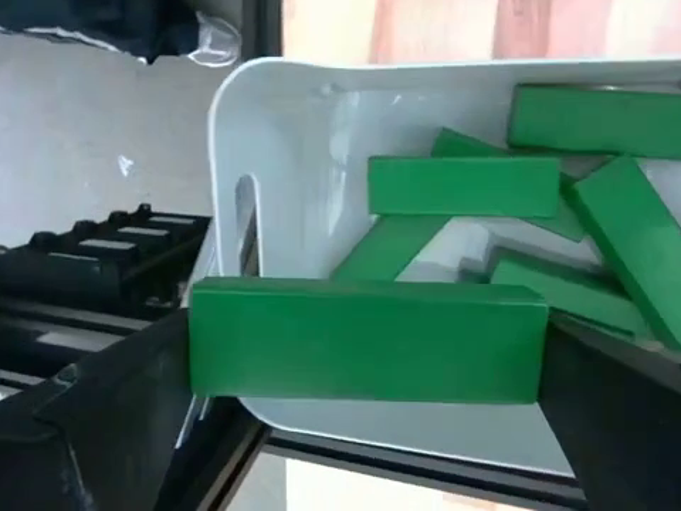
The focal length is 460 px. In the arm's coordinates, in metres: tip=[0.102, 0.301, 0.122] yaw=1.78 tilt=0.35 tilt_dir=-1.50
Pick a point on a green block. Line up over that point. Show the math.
Green block: pixel (366, 341)
Where the gripper would land: (371, 330)
Error right in the picture ≈ 0.002 m
Error up in the picture ≈ 0.005 m, ignoring height (the point only appears below the landing spot because of the viewpoint)
Picture right, in the arm's axes = (cos(yaw), sin(yaw)) = (cos(1.78), sin(1.78)) = (-0.208, 0.978)
Picture up, in the arm's axes = (-sin(yaw), cos(yaw)) = (-0.978, -0.208)
Move = error right * picture right + error up * picture up = 0.002 * (-0.208, 0.978) + 0.005 * (-0.978, -0.208) = (-0.005, 0.001) m
New position = tip + move = (0.102, 0.301) + (-0.005, 0.001) = (0.097, 0.302) m
Length of the move = sqrt((-0.005)^2 + 0.001^2) = 0.005 m
Lined up before moving (within 0.02 m)? 0.005 < 0.02, so yes
